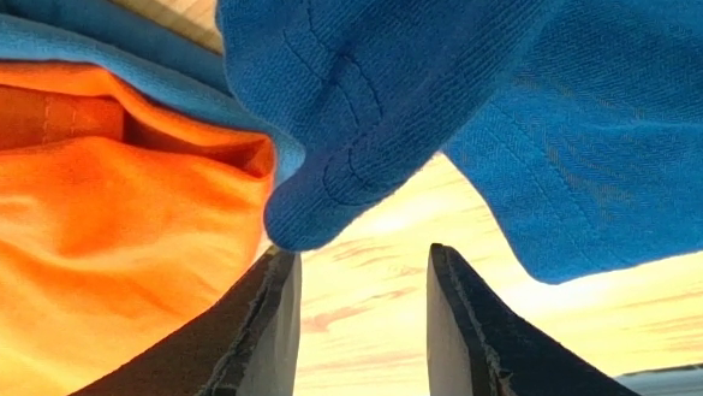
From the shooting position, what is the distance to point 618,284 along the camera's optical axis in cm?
23.7

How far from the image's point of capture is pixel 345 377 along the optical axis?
0.371m

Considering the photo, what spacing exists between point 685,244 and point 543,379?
0.116m

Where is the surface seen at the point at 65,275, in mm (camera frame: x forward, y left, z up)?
(228, 82, -22)

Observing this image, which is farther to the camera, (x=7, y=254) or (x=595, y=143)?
(x=7, y=254)

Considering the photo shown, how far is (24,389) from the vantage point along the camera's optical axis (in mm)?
303

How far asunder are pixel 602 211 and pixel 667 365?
4.83 inches

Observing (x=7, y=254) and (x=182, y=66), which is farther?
(x=7, y=254)

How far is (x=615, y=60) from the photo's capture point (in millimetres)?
142

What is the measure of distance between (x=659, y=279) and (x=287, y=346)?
154 mm

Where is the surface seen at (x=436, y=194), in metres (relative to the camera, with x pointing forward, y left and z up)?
(0.220, -0.024, 0.001)

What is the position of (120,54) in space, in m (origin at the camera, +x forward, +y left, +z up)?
(0.174, 0.052, 0.032)

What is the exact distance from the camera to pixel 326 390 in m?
0.397

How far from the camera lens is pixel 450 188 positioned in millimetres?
215

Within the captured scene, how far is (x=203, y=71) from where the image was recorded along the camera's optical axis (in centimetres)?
18.5

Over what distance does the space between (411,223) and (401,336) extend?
0.292 ft

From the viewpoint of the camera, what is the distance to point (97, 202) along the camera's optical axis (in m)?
0.186

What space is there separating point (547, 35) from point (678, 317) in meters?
0.141

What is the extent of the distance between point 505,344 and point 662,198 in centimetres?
9.4

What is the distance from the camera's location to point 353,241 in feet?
0.841
